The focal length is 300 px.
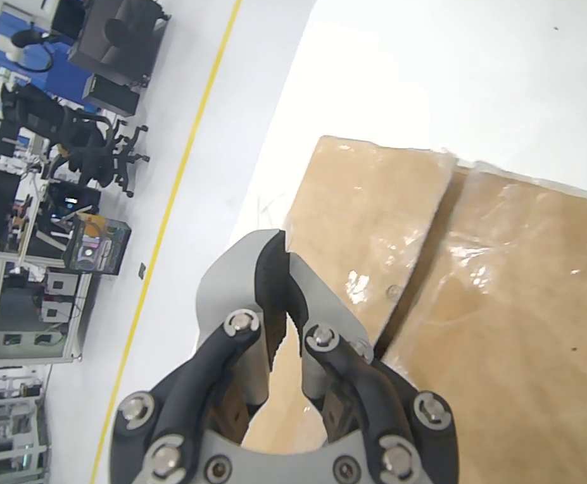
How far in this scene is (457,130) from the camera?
1.113ft

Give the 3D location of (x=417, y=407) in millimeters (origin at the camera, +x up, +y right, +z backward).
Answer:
(-41, 31, -73)

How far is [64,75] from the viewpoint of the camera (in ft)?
10.63

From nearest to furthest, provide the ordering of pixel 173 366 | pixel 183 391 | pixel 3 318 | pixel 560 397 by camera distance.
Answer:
1. pixel 183 391
2. pixel 560 397
3. pixel 173 366
4. pixel 3 318

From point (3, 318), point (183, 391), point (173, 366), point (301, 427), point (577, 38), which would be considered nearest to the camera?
point (183, 391)

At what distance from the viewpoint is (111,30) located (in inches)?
108.61

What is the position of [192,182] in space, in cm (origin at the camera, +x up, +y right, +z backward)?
(40.4, -68.8, -204.9)

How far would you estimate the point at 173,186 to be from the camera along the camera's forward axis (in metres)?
2.24

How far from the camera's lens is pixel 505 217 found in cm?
14.9

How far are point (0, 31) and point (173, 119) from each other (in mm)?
1956

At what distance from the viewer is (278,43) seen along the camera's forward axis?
5.524ft

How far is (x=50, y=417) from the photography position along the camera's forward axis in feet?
11.58

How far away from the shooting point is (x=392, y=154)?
197mm

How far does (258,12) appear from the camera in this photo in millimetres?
1905

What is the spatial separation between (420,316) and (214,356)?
126 mm

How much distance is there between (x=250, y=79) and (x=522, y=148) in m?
1.80

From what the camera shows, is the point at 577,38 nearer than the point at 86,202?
Yes

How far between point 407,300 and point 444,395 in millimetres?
52

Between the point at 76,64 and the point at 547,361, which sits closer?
the point at 547,361

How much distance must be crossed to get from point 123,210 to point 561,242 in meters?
3.32

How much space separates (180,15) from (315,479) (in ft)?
12.36

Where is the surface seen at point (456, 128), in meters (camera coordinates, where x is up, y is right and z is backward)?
(0.126, 0.181, -0.340)

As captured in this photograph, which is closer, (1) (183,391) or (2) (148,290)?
(1) (183,391)
